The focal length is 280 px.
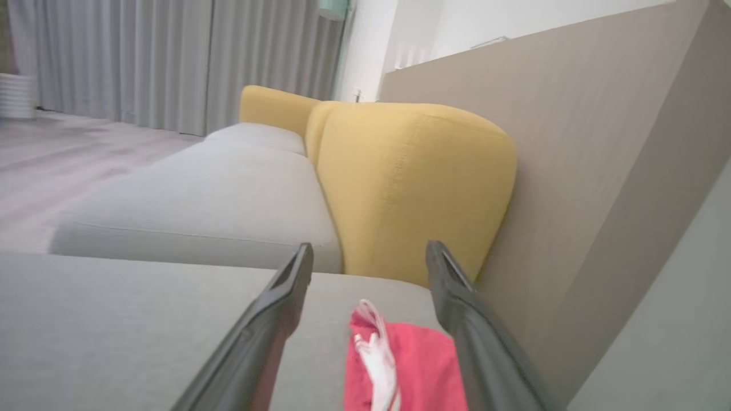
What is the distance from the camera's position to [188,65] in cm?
303.8

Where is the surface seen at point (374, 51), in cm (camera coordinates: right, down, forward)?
(6.8, -128.0, 202.5)

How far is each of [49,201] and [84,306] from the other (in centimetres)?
144.8

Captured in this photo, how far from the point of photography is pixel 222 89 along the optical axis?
3.228 m

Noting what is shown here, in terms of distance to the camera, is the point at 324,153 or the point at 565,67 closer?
the point at 565,67

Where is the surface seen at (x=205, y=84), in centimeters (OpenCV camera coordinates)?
(-182.3, -163.9, 315.5)

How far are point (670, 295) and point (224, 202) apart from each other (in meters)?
0.984

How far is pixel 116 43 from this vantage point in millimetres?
2794

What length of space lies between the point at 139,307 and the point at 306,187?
714mm

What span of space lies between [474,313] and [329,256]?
599 millimetres

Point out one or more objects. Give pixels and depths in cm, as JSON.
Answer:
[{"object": "brown panel", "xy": [571, 142], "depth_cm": 53.5}]

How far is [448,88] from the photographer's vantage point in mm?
998

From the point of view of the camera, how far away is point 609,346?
0.635 m

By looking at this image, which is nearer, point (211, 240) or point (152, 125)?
point (211, 240)

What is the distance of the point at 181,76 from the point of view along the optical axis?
3062mm

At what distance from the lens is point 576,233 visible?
49.7cm

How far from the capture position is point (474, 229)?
61.6cm

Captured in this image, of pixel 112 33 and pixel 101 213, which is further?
pixel 112 33
